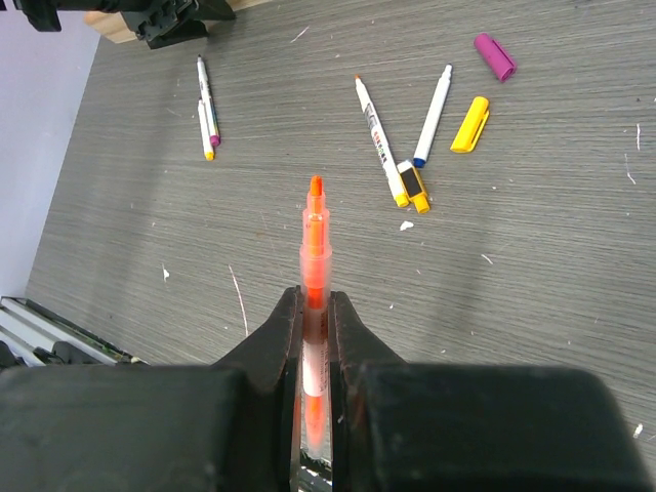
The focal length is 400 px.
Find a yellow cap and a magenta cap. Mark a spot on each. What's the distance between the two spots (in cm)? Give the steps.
Yellow cap: at (467, 135), depth ~ 28.9 cm
Magenta cap: at (502, 64), depth ~ 28.4 cm
Gap in the image plane ~ 5.6 cm
Depth gap = 28.9 - 28.4 = 0.5 cm
Straight-line distance = sqrt(gap in the image plane**2 + depth gap**2) = sqrt(5.6**2 + 0.5**2) = 5.6 cm
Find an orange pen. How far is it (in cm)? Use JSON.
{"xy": [315, 248], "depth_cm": 12.2}
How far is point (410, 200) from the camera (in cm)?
30.5
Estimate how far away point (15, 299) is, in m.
0.648
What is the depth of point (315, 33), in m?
0.399
